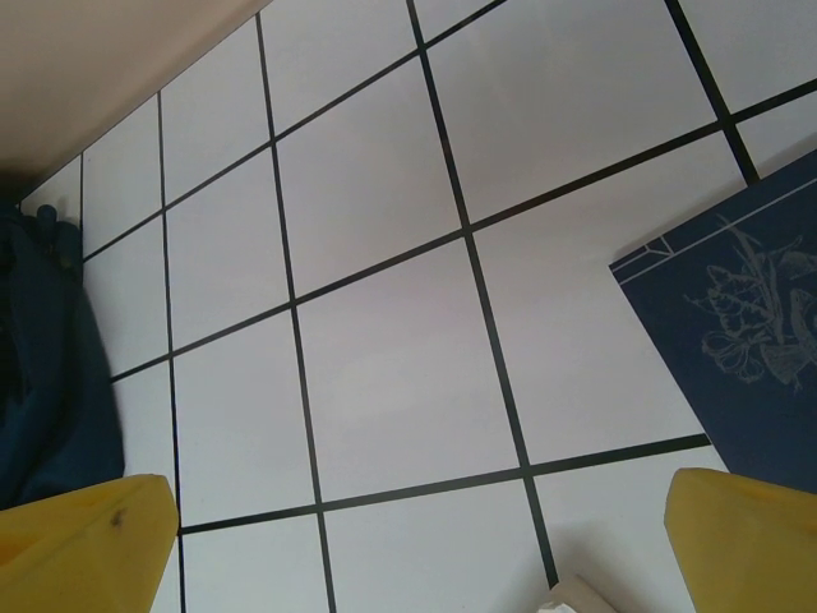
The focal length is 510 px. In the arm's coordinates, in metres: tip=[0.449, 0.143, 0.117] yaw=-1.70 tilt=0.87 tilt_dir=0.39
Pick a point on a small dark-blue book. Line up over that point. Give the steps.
Small dark-blue book: at (748, 346)
Where the gripper would land: (566, 470)
Gap right in the image ≈ 0.061 m
Gap up in the image ≈ 0.036 m
Image right, in the arm's axes = (cos(yaw), sin(yaw)) = (cos(-1.70), sin(-1.70)) = (-0.129, -0.992)
Image up, in the arm's axes = (-sin(yaw), cos(yaw)) = (0.992, -0.129)
Move = gap right * image right + gap up * image up = 0.061 * (-0.129, -0.992) + 0.036 * (0.992, -0.129) = (0.028, -0.065) m
New position = tip + move = (0.449, 0.143) + (0.028, -0.065) = (0.477, 0.078) m
Length of the move = sqrt(0.028^2 + (-0.065)^2) = 0.071 m
Lined up to begin with (within 0.02 m)? 0.071 >= 0.02, so no
